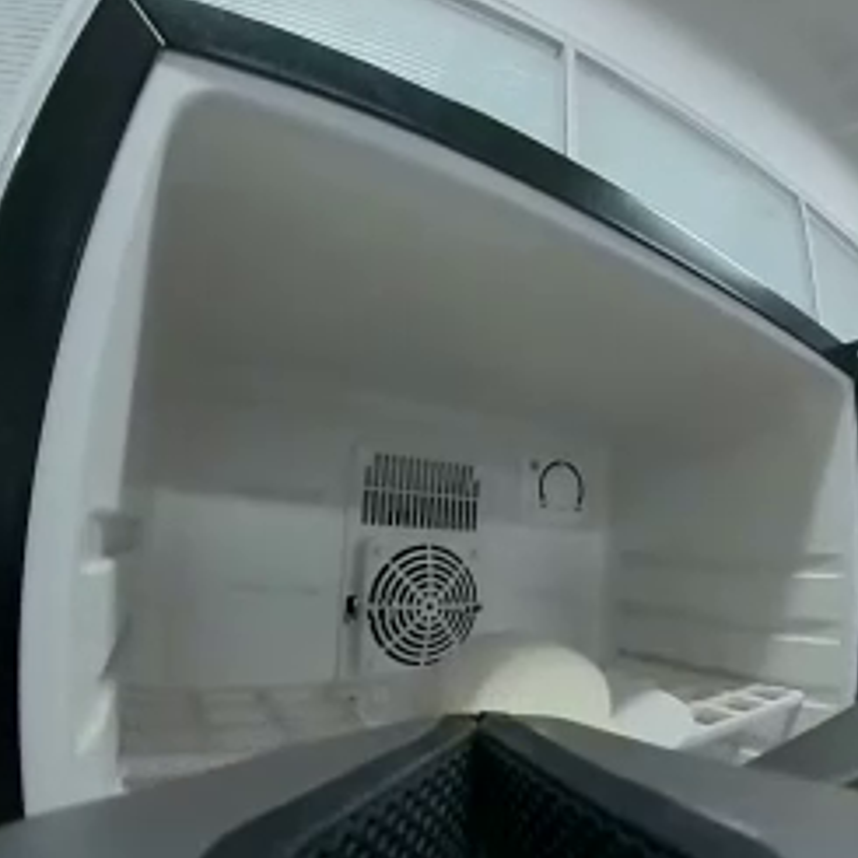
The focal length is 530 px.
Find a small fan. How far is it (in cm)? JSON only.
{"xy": [418, 600], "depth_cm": 32.0}
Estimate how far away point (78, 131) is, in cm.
8.4
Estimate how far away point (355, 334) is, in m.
0.23
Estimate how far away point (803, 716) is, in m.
0.27
